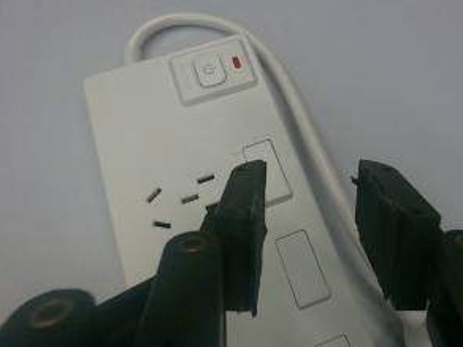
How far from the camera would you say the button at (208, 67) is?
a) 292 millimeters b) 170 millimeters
b)
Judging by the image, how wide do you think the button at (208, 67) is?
12 millimeters.
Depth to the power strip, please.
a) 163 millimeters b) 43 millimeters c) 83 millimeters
a)
